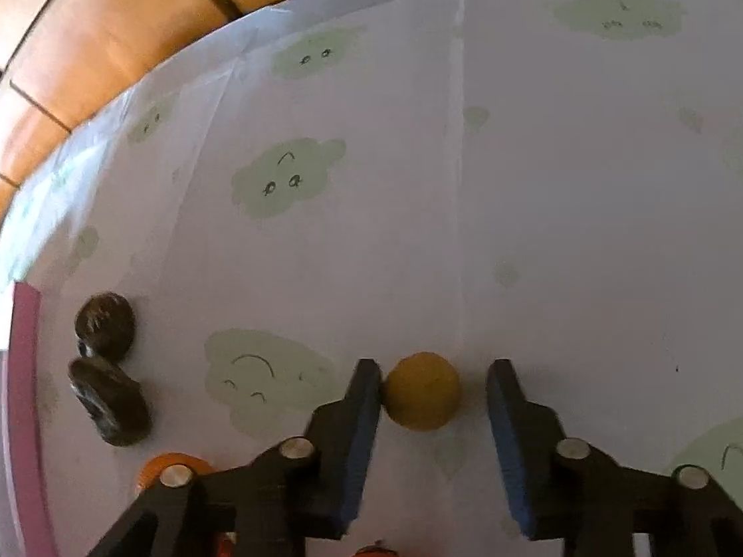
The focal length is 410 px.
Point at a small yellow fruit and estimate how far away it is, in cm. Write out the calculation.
Pixel: (421, 390)
Edges: (422, 352), (422, 431)
Size in the image = 431 - 352 = 79 px
Physical size ≈ 2.3 cm
Depth = focal length · physical size / size in the image = 410 · 2.3 / 79 = 11.9 cm
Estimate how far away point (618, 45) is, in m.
0.158
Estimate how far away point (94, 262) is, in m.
0.221
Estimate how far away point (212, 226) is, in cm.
18.9
